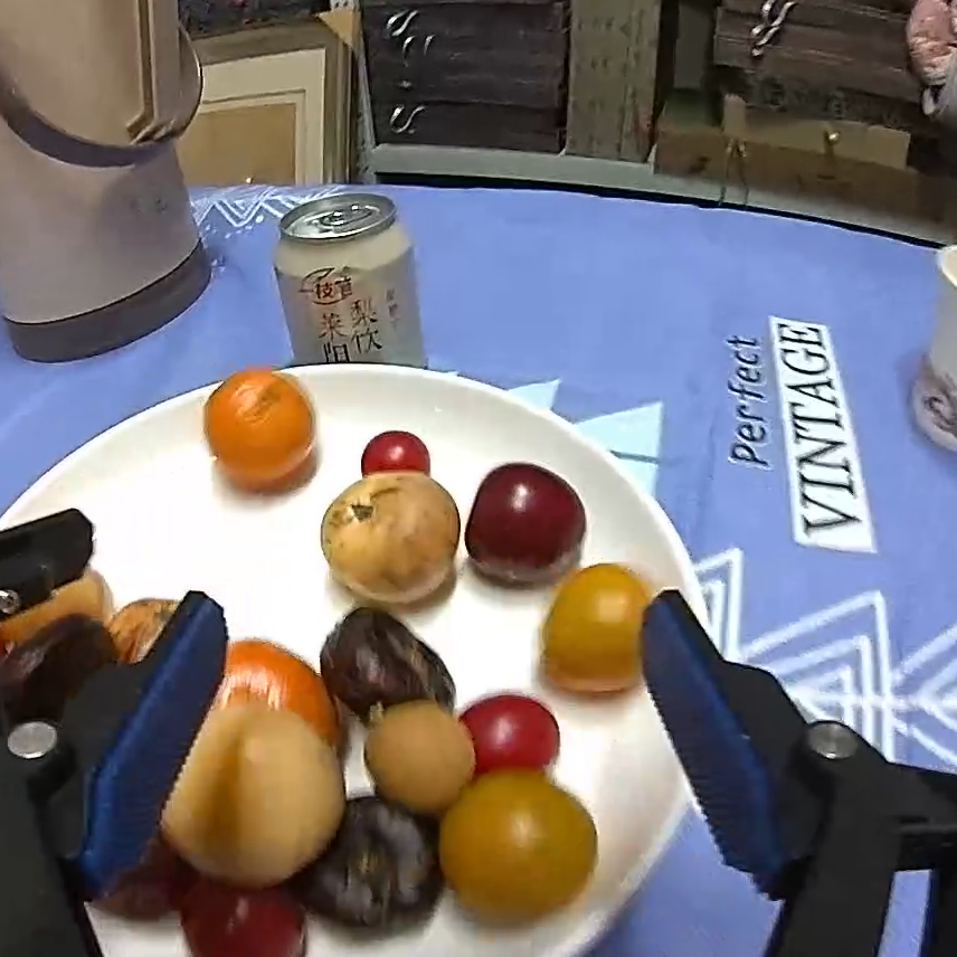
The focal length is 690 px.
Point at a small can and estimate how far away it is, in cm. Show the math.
Pixel: (344, 264)
Edge pixels: (279, 292), (415, 275)
Apparent span = sqrt((415 - 279)**2 + (292 - 275)**2) = 137 px
True span ~ 6.1 cm
Distance from the camera = focal length * true span / apparent span = 690 * 6.1 / 137 = 30.7 cm
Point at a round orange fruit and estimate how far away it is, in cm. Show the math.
Pixel: (258, 415)
Edge pixels: (259, 369), (259, 490)
Apparent span = 490 - 369 = 121 px
True span ~ 4.8 cm
Distance from the camera = focal length * true span / apparent span = 690 * 4.8 / 121 = 27.4 cm
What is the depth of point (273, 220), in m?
0.512
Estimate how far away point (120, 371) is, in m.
0.382
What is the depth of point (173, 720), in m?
0.088
